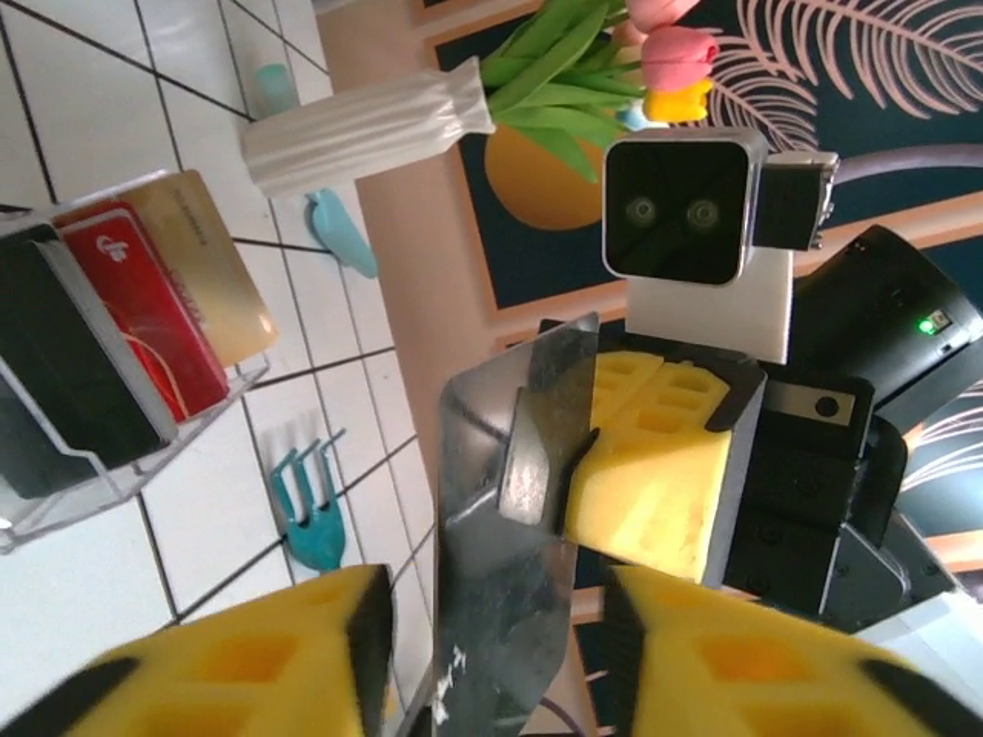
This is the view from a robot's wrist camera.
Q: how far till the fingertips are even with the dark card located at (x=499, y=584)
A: That'd be 7 millimeters.
